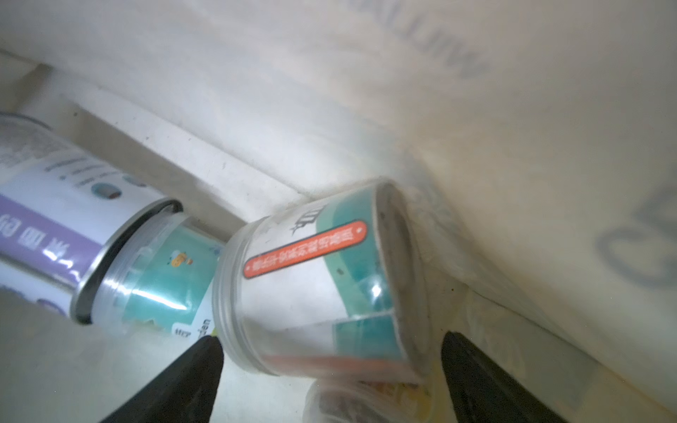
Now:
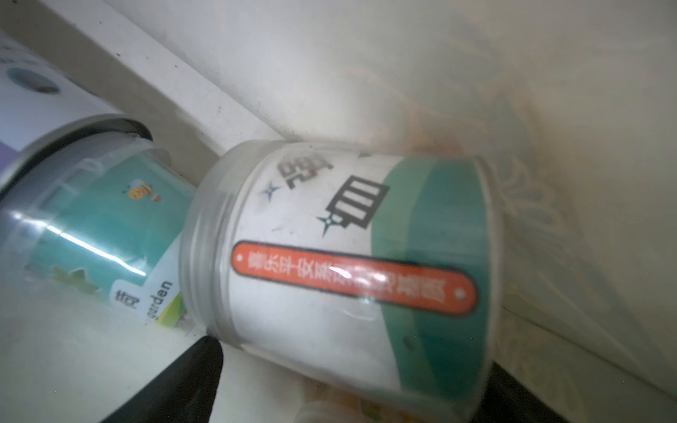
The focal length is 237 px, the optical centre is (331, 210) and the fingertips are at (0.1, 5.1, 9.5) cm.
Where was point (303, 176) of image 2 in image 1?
[284, 218]
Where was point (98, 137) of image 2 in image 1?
[152, 219]
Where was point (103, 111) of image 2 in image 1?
[152, 199]
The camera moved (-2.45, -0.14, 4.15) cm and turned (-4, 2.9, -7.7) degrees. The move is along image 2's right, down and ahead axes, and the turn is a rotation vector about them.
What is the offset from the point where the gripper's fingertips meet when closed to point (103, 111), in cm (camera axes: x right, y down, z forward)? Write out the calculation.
Match in image 1: (152, 199)
Lens distortion: small, but non-square pixels can throw off triangulation
Estimated depth: about 8.4 cm
Right of the camera: about -8.1 cm
Down from the camera: about -3.3 cm
Offset = (right, down, depth) - fingertips = (-8.1, -3.3, 8.4) - (0.1, 5.1, 9.5) = (-8.2, -8.4, -1.1) cm
If I closed now, would that point be between the fingertips? no
